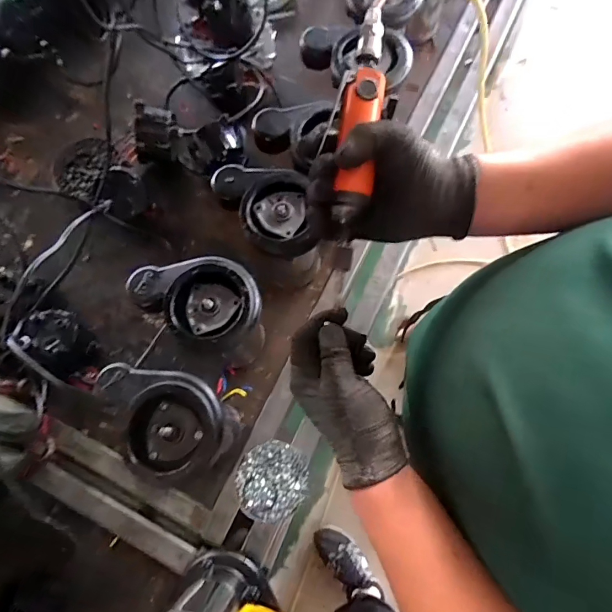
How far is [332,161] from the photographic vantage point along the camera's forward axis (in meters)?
0.36

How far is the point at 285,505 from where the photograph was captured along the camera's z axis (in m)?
0.59

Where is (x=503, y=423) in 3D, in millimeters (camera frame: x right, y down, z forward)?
(129, 77, 272)

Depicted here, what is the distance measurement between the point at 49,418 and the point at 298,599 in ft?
3.04

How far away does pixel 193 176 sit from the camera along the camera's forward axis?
0.77 m

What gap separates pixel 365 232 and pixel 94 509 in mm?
578

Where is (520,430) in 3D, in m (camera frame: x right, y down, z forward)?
(0.133, 0.077, 0.258)

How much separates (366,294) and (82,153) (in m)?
0.61

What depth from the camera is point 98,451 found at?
2.144 feet

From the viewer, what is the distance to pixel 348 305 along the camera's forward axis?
71.5 cm

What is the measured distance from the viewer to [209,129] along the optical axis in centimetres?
72.7

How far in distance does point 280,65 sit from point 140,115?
311 mm

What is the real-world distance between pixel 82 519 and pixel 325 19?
43.93 inches

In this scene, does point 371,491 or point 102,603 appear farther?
point 102,603

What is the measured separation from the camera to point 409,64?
635mm

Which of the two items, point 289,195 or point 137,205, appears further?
point 137,205

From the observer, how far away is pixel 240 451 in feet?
2.06

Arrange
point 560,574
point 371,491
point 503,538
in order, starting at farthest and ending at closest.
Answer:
point 371,491
point 503,538
point 560,574

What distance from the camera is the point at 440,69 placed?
2.629ft

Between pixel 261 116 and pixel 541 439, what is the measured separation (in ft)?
1.75

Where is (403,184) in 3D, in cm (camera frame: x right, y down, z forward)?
(8.5, -10.5, 36.3)

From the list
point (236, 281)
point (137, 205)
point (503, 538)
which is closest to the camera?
point (503, 538)

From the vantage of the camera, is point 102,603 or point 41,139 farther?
point 41,139
